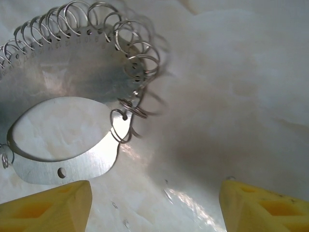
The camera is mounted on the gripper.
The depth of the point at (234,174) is 11.1 cm.
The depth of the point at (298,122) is 9.9 cm.
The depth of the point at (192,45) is 11.8 cm.
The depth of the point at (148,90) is 12.9 cm.
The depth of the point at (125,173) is 13.7 cm.
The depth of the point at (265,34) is 10.4 cm.
